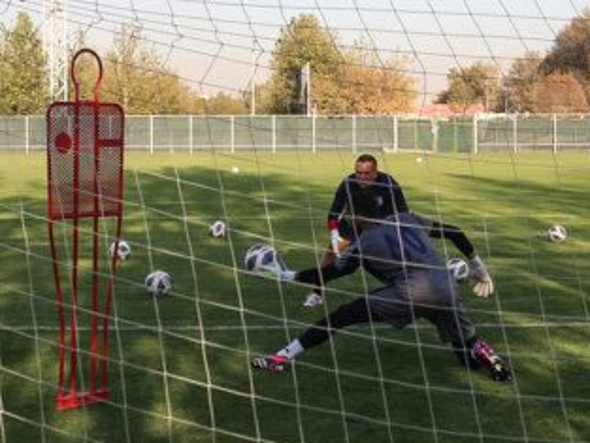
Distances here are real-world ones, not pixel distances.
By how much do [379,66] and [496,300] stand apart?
4.83 meters

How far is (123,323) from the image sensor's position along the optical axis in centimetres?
964

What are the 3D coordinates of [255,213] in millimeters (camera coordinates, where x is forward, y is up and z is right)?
(19905, 124, -673)

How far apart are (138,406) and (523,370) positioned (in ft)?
8.73

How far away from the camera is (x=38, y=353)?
844 cm

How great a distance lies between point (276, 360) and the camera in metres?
7.84

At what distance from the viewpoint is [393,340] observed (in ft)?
27.9

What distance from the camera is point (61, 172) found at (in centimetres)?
700

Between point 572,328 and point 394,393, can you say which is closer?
point 394,393

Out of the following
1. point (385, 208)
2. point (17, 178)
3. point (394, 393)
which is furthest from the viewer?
point (17, 178)

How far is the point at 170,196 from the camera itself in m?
23.1

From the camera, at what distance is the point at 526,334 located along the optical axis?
9097 millimetres

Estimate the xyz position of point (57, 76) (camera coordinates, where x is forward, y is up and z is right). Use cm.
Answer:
(704, 86, -141)

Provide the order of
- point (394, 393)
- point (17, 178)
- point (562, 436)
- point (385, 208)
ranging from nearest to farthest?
point (562, 436) → point (394, 393) → point (385, 208) → point (17, 178)

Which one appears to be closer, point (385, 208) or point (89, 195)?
point (89, 195)

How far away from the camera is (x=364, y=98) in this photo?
7.34 metres

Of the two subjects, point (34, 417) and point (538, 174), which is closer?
point (34, 417)

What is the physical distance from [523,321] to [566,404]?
2727mm

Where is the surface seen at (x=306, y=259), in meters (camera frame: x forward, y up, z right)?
(14.36, -0.47, 0.14)

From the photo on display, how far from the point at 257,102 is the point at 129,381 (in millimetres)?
2256

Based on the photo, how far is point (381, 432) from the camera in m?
6.48

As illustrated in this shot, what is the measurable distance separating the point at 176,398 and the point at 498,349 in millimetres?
2614

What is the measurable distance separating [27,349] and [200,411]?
2349 millimetres
